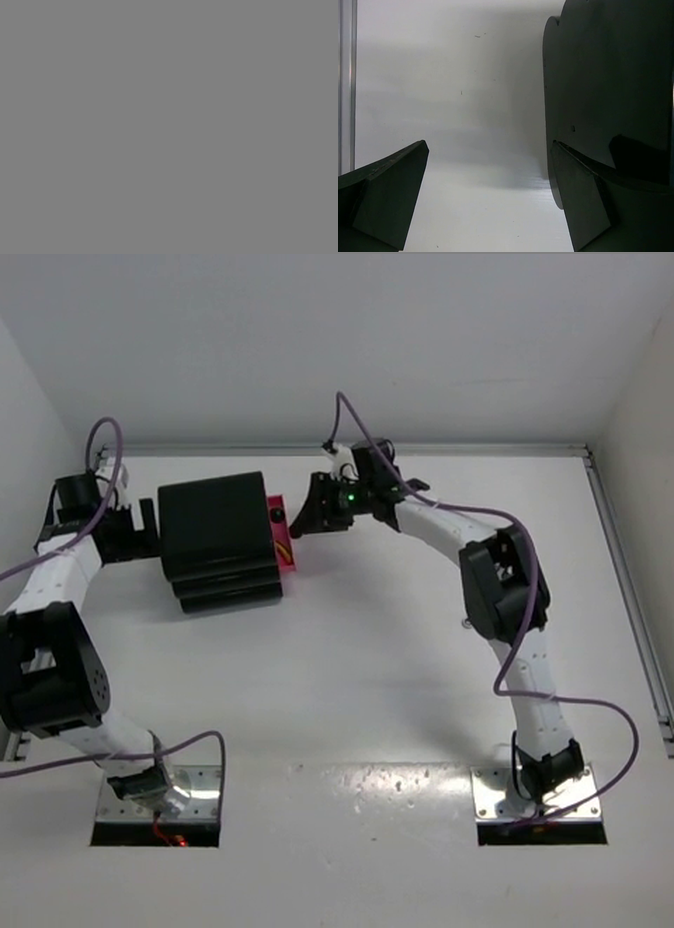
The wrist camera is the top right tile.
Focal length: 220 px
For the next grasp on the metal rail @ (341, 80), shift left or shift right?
left

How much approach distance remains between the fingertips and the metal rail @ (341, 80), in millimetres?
116

